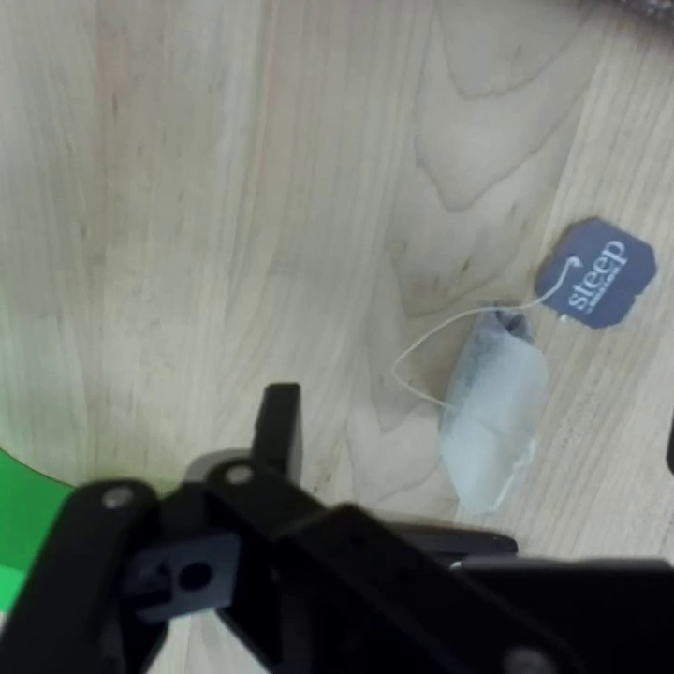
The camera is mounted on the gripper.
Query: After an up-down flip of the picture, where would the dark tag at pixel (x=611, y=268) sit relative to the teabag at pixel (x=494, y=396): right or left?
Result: right
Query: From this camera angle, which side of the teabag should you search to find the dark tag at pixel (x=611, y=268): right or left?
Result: right
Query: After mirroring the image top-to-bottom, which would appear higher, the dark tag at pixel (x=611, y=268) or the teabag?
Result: the teabag
